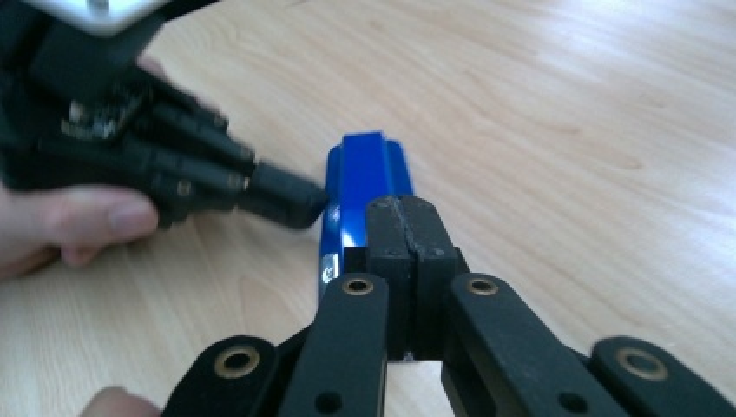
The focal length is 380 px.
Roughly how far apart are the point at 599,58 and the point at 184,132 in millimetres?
297

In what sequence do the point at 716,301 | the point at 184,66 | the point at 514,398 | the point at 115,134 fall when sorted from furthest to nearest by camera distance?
1. the point at 184,66
2. the point at 716,301
3. the point at 115,134
4. the point at 514,398

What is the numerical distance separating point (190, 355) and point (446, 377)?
144mm

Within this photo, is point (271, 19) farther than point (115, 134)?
Yes

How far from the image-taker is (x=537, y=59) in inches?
11.46

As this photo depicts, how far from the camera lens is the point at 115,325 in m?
0.19

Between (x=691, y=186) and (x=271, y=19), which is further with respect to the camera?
(x=271, y=19)

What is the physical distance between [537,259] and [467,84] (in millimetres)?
150

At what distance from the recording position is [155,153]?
15.3cm

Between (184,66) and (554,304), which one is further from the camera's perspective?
(184,66)

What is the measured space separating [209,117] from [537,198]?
0.592 ft

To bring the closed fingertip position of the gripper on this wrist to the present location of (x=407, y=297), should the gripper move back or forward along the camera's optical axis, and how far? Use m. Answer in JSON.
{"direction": "back", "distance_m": 0.033}

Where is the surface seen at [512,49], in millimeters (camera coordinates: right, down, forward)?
(118, -129, 303)

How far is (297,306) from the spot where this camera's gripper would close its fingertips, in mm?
94

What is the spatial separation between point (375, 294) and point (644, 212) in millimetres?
198

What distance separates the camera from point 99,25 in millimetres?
110

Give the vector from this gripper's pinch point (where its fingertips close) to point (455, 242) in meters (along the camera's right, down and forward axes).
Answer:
(0.038, 0.009, 0.087)

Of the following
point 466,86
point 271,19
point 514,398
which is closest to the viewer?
point 514,398

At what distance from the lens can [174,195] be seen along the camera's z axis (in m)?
0.15

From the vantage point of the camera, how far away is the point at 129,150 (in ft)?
0.48

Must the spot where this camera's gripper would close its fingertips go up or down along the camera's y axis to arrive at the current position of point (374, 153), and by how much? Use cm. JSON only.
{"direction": "up", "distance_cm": 3.8}

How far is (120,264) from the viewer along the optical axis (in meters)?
0.21

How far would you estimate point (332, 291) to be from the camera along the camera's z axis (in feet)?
0.23

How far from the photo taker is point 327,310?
0.213 ft

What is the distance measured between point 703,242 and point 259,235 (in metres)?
0.23

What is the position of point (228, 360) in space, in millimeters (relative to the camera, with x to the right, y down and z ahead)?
(-22, 24, 58)

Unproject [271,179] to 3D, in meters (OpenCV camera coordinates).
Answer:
(-0.044, -0.014, 0.177)
